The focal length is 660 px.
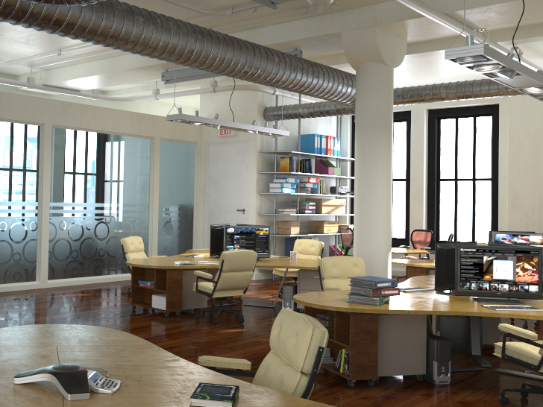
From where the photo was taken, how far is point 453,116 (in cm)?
1636

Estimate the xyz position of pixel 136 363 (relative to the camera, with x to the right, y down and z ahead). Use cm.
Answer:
(-76, 91, 371)

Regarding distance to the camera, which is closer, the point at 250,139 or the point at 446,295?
the point at 446,295

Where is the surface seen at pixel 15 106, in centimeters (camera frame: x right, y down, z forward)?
(-447, -171, 1103)

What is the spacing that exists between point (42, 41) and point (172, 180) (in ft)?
15.2

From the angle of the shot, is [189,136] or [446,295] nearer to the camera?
[446,295]

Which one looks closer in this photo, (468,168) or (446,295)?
(446,295)

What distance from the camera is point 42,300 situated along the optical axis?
10218 millimetres

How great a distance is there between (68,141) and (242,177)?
4.16 metres

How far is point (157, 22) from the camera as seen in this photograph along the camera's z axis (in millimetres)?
7206

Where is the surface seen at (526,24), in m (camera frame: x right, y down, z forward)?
(3.75, -2.70, 10.79)

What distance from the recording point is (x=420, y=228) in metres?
16.4

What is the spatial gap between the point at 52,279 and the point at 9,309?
267 centimetres

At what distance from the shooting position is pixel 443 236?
22.4 m

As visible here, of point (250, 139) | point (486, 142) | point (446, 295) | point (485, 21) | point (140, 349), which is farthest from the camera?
point (486, 142)

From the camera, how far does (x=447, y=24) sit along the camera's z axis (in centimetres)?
905

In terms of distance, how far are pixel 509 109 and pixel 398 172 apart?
25.0 feet

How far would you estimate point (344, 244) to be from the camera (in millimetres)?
15354

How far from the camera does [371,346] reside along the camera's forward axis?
6.39 m

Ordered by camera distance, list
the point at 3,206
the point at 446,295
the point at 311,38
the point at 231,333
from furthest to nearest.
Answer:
the point at 3,206 > the point at 311,38 > the point at 231,333 > the point at 446,295

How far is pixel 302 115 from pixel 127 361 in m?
10.9

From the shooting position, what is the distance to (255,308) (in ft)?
35.0

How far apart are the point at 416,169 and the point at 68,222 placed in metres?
8.44
